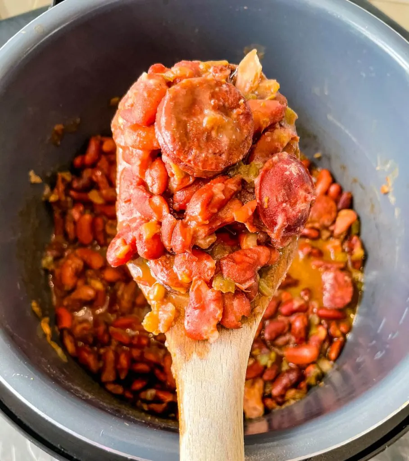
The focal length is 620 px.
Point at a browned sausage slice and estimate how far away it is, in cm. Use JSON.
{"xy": [204, 126], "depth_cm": 23.6}
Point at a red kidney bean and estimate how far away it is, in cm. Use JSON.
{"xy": [302, 354], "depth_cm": 30.1}
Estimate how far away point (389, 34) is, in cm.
27.3
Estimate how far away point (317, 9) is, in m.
0.28
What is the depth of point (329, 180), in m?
0.32
